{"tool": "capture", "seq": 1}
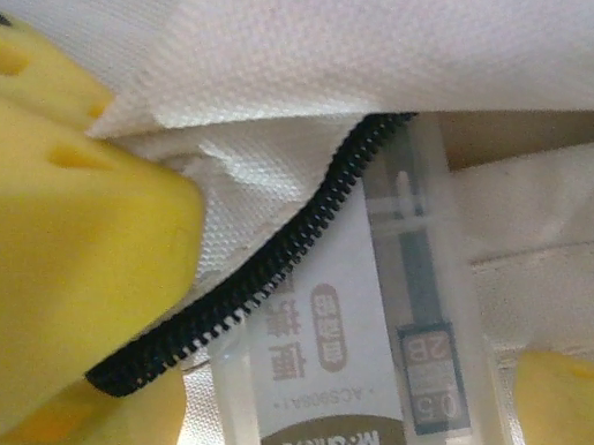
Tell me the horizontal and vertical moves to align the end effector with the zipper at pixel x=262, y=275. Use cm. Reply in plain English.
To point right at the zipper at pixel x=262, y=275, I need to shift 1.5 cm left and 3.0 cm up.
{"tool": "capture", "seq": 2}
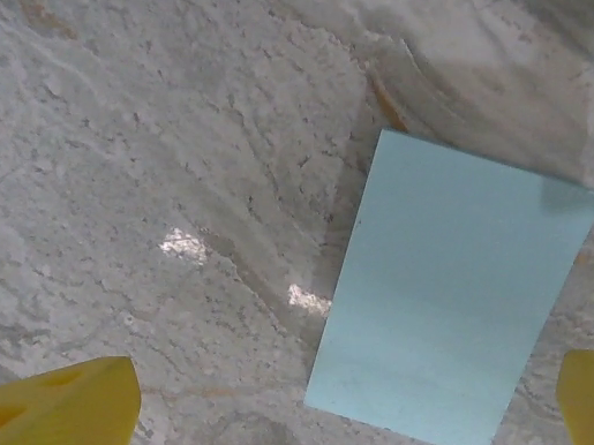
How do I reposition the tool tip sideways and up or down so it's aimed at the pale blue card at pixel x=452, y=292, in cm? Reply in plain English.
In its own frame, the gripper should go toward the pale blue card at pixel x=452, y=292 by 2.6 cm right and 0.4 cm up.
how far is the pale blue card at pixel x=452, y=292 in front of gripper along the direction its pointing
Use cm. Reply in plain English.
The approach depth from the fingertips to the pale blue card at pixel x=452, y=292 is about 2.3 cm.
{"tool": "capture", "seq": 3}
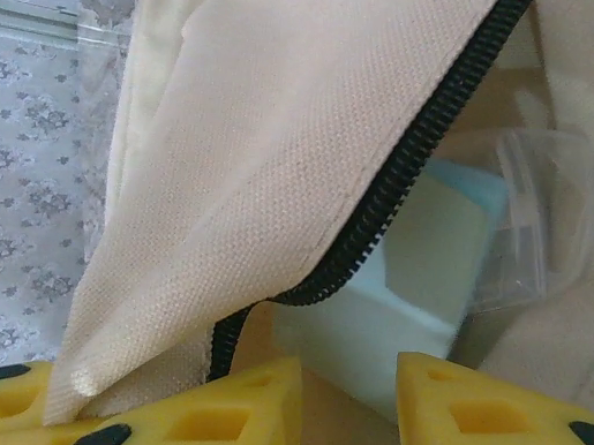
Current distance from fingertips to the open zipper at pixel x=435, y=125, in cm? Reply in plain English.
Measured at the fingertips, my distance to the open zipper at pixel x=435, y=125 is 5.4 cm.
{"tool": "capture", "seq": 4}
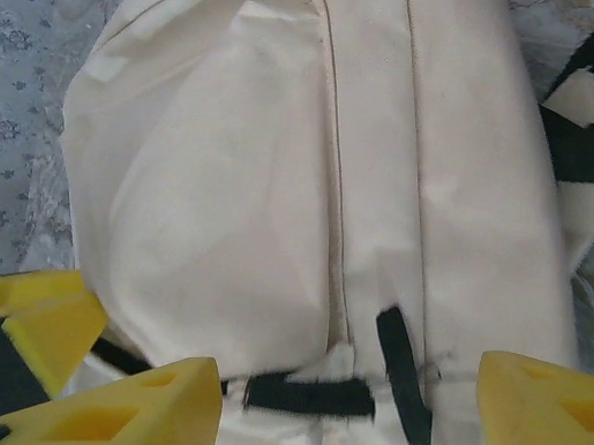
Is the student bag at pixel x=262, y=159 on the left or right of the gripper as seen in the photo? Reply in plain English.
To center on the student bag at pixel x=262, y=159, the arm must translate left.
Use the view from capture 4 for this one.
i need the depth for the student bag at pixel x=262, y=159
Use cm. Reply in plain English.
The student bag at pixel x=262, y=159 lies at roughly 18.4 cm from the camera.
